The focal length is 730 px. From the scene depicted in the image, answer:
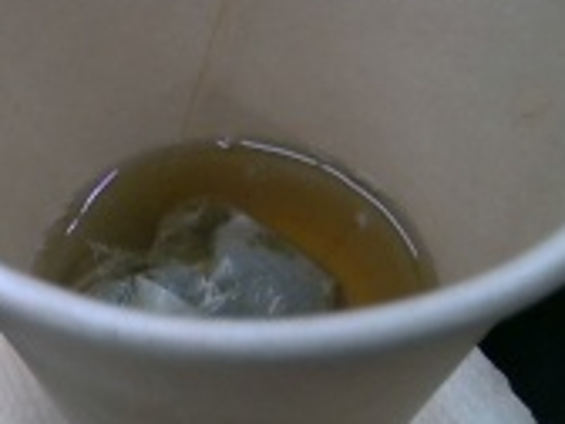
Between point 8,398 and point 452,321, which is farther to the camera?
point 8,398

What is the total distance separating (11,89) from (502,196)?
0.059 metres

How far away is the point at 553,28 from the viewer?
7.8 centimetres

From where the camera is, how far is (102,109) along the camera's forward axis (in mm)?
104

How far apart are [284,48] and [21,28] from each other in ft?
0.127

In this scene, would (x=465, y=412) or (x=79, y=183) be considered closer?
(x=79, y=183)

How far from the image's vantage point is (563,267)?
52mm

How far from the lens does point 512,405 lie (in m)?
0.133

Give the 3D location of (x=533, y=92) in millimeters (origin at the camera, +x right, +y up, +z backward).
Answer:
(26, 13, -82)

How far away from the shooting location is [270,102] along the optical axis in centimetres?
11.6

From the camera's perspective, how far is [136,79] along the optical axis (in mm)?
106

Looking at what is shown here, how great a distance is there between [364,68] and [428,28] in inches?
0.45

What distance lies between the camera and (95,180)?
0.113m

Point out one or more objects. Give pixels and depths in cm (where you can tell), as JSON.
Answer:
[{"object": "tea bag", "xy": [210, 264]}, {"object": "cup", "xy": [253, 38], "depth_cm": 10.6}]

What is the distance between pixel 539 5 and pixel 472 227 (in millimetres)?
28

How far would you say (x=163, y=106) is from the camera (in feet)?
0.373

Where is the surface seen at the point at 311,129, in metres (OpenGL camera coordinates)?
(0.004, 0.013, -0.116)

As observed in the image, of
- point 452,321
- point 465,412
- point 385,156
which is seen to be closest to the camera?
point 452,321
